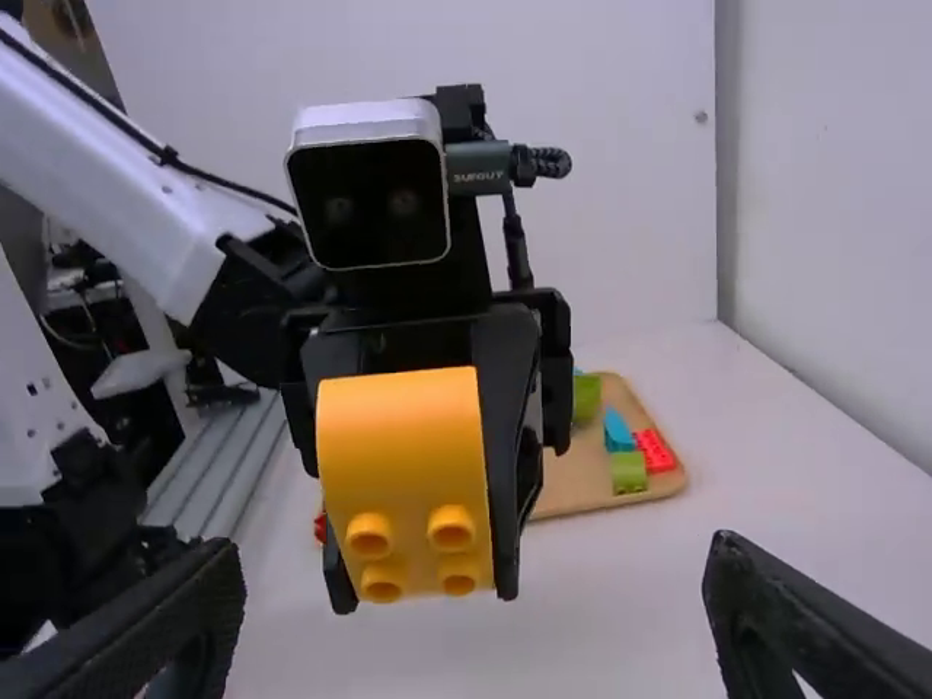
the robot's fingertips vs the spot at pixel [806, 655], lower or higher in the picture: Higher.
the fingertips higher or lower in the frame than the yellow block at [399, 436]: Lower.
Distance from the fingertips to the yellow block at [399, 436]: 27 millimeters.
